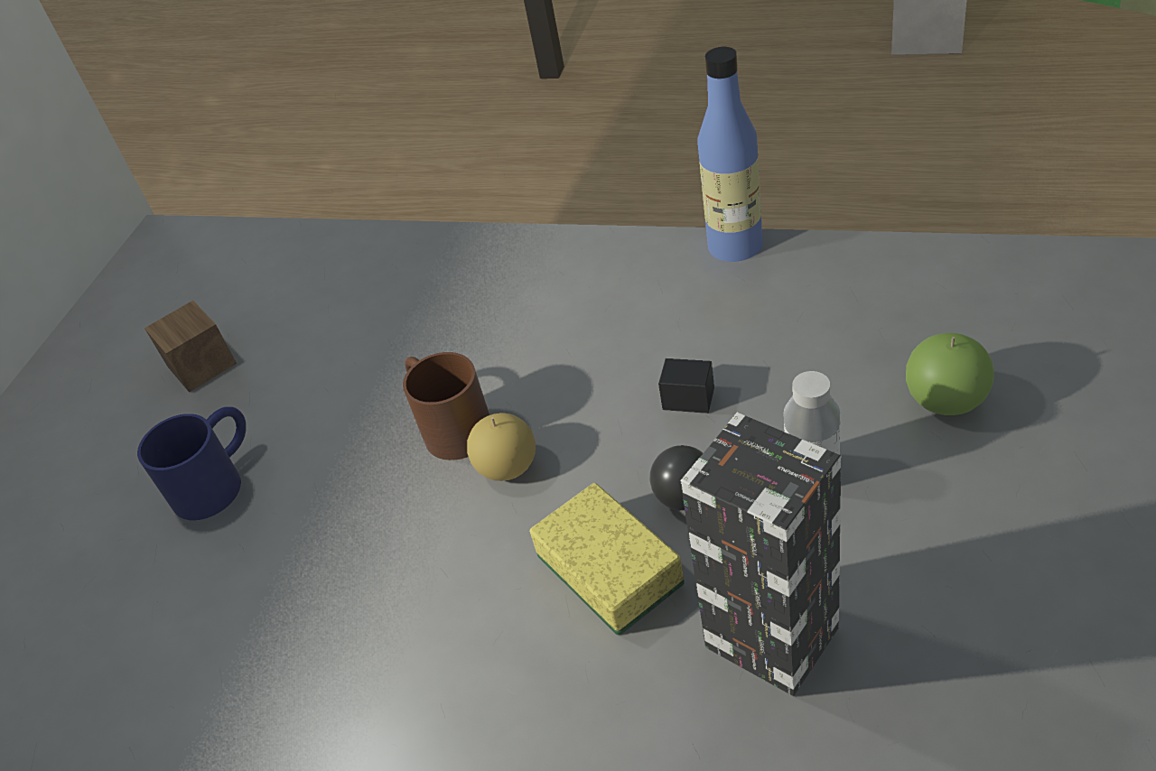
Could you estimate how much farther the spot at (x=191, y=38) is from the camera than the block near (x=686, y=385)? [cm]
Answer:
286.4 cm
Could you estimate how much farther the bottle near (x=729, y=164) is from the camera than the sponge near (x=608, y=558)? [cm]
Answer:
20.6 cm
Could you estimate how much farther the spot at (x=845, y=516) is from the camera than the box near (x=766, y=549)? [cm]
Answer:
22.4 cm
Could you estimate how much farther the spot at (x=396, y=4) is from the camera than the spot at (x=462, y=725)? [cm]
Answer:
295.1 cm
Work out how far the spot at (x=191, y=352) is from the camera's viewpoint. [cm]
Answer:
116.2 cm
